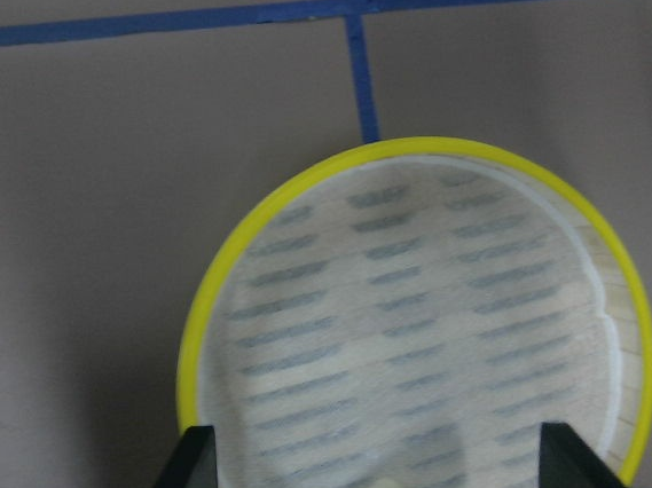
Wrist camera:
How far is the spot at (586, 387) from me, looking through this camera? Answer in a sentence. In camera coordinates, the spot at (586, 387) has a depth of 28.5cm.
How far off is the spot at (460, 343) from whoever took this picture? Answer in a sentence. The spot at (460, 343) lies at roughly 27.3cm from the camera.
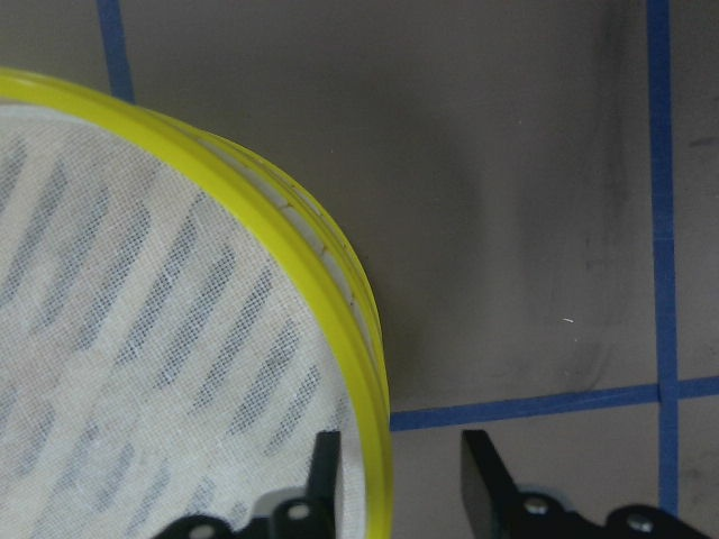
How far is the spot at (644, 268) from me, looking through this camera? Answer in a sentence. In camera coordinates, the spot at (644, 268) has a depth of 24.6cm.
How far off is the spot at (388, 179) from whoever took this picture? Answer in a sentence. The spot at (388, 179) lies at roughly 23.9cm from the camera.
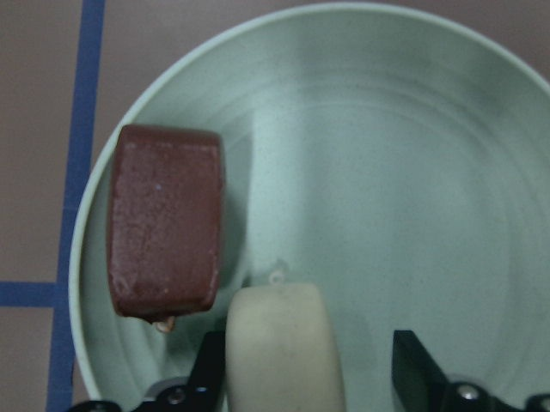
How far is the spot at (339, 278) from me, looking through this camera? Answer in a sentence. In camera coordinates, the spot at (339, 278) has a depth of 15.9cm.
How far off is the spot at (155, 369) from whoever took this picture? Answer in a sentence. The spot at (155, 369) lies at roughly 14.5cm from the camera.
